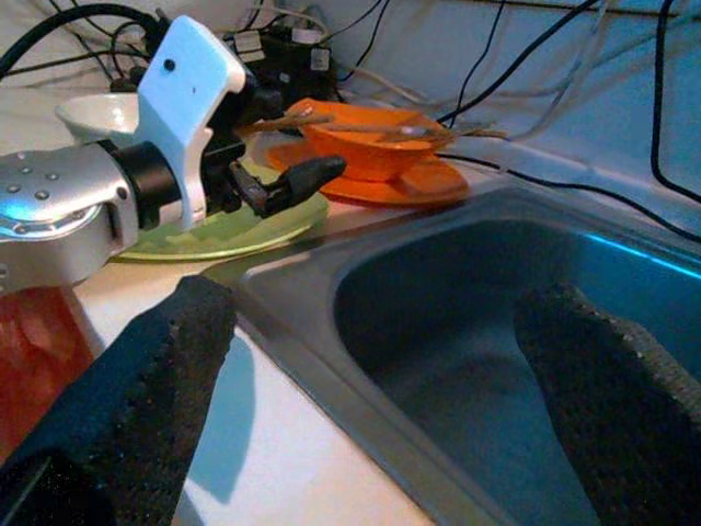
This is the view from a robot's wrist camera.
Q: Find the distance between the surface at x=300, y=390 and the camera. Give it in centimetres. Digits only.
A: 21.2
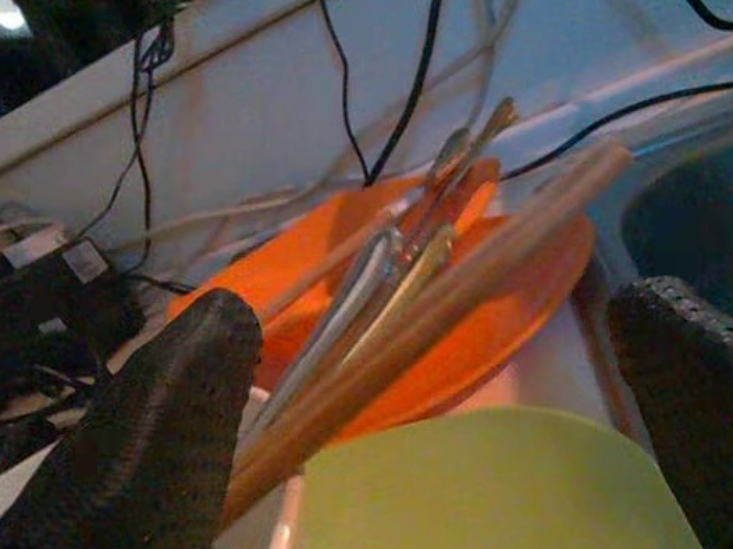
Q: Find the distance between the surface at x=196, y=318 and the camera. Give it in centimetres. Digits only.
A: 8.7
